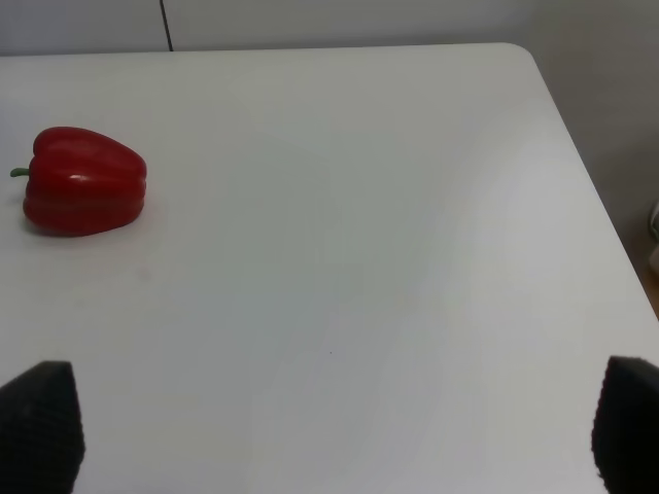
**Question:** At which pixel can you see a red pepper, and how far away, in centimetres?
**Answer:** (83, 182), 45.1 cm

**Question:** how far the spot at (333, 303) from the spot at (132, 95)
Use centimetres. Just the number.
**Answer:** 32.3

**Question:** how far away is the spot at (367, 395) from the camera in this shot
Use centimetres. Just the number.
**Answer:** 40.8

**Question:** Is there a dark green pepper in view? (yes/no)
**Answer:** no

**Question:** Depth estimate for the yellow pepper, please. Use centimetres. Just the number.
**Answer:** not in view

